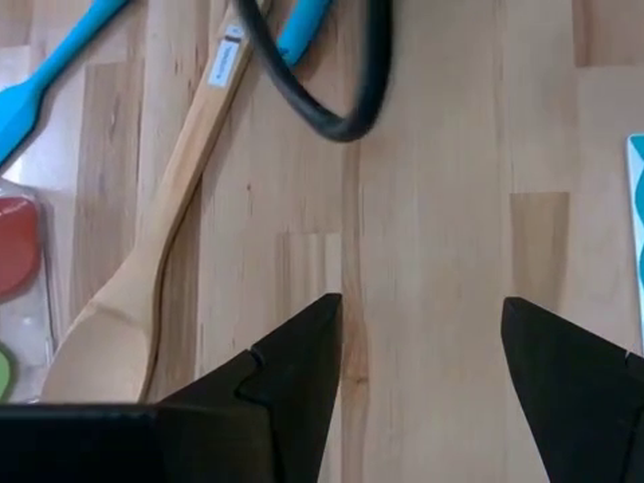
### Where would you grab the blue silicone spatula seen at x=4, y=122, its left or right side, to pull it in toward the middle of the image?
Right.

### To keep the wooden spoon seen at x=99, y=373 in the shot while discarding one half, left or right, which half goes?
Right.

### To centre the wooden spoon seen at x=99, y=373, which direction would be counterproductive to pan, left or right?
Right.

